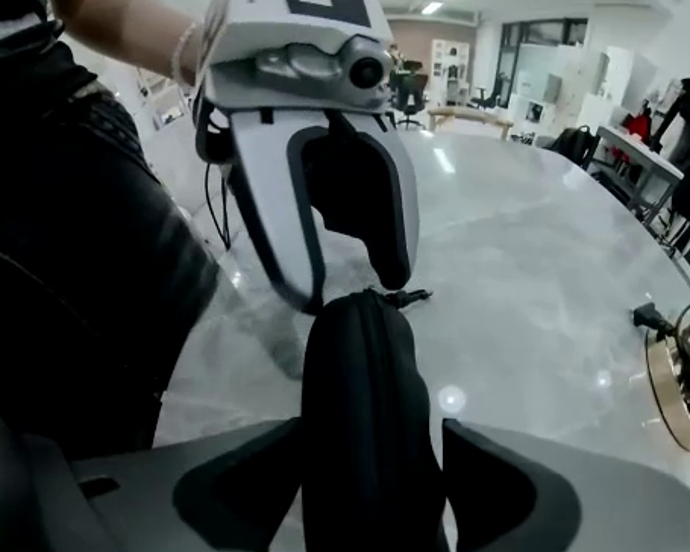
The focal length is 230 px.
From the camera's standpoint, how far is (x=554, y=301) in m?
0.15

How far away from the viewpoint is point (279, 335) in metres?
0.17

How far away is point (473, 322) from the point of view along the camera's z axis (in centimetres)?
15.3

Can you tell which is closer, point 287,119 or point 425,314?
point 287,119

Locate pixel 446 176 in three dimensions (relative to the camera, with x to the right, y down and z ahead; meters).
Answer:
(0.147, -0.152, 0.313)

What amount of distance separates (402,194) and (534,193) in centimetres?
29.1

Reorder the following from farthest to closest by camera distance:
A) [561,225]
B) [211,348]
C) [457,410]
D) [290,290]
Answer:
[561,225] → [211,348] → [457,410] → [290,290]

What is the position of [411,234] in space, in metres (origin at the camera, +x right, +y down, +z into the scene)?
(0.040, -0.026, 0.136)

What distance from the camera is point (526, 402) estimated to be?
10.6cm

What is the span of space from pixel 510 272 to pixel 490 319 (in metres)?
0.06

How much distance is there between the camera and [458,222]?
0.23 m

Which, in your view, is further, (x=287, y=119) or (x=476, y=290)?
(x=476, y=290)

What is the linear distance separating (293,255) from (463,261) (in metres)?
0.17

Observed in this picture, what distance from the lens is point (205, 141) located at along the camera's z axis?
10.8cm

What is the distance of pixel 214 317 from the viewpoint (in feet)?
0.64

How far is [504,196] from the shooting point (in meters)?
0.27

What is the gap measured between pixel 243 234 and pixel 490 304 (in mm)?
280
